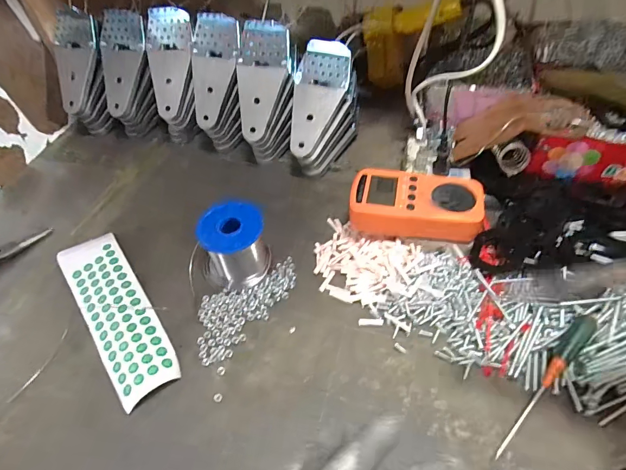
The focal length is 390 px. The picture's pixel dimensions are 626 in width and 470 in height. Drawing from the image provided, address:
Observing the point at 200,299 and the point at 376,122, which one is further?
the point at 376,122

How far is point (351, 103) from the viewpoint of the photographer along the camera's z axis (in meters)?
0.512

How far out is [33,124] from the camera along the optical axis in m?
0.572

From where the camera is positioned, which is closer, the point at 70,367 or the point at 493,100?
the point at 70,367

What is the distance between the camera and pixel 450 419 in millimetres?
314

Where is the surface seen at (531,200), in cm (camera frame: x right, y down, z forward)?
(24.9, -3.9, 43.9)

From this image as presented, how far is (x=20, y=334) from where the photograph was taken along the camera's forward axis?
0.382m

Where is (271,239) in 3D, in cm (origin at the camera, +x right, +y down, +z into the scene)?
(-4.8, 0.5, 44.2)

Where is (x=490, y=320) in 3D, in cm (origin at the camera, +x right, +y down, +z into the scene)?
(16.2, 7.8, 35.3)

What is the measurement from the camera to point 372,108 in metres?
0.615

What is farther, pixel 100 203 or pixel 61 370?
pixel 100 203

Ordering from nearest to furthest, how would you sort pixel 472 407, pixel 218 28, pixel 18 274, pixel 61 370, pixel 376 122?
pixel 472 407
pixel 61 370
pixel 18 274
pixel 218 28
pixel 376 122

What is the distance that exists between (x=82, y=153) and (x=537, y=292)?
62.3cm

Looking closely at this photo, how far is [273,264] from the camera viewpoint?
1.375 feet

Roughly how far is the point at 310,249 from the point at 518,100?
301 mm

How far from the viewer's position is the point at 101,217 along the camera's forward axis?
486mm

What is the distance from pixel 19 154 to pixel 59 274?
0.263 meters

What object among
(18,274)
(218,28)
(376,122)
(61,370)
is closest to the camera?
(61,370)

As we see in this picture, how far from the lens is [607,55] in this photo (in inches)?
20.50

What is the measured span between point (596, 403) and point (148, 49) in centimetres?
63.5

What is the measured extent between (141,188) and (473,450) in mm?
478

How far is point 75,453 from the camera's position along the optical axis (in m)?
0.318

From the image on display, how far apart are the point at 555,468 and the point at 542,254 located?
0.609 ft
